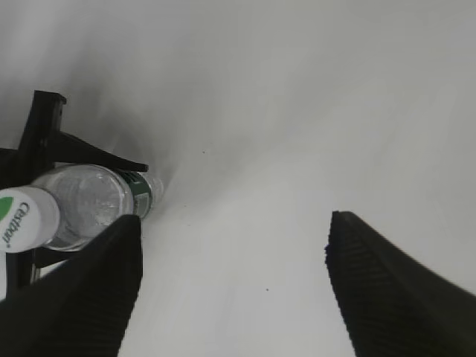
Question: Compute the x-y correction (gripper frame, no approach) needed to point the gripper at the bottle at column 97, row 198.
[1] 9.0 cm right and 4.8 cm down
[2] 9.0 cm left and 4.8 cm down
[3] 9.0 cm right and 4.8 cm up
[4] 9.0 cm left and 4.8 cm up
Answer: 2

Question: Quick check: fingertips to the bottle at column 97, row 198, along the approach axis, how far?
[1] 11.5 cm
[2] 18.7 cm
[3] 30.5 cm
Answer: 1

